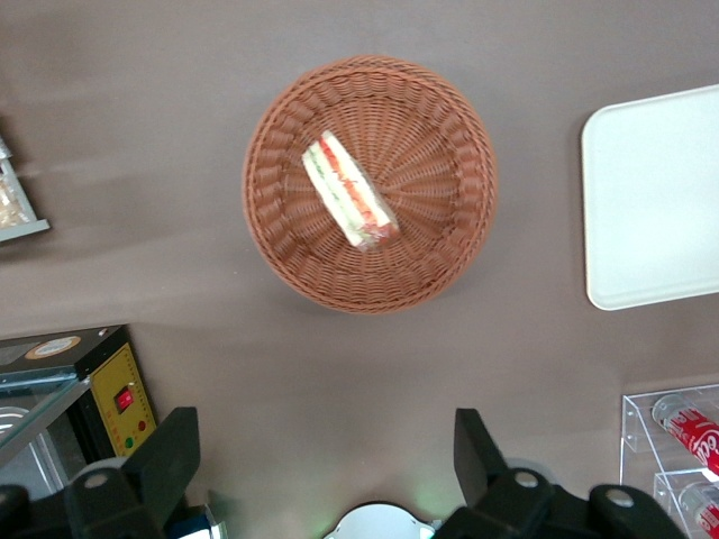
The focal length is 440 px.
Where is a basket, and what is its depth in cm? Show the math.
Pixel: (449, 240)
Edge pixels: (248, 226), (491, 145)
Size in pixels = √((491 - 248)² + (226 - 145)²) = 256 px
Physical size ≈ 29.3 cm
Distance = focal length · physical size / size in pixels = 440 · 29.3 / 256 = 50.4 cm
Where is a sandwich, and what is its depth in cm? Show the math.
Pixel: (346, 191)
Edge pixels: (326, 205), (367, 178)
Size in pixels = √((367 - 326)² + (205 - 178)²) = 49 px
Physical size ≈ 5.3 cm
Distance = focal length · physical size / size in pixels = 440 · 5.3 / 49 = 47.6 cm
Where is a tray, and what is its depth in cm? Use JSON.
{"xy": [652, 202], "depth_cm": 55.5}
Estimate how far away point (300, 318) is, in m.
0.608
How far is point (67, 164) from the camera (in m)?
0.548
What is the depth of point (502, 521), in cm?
8.6
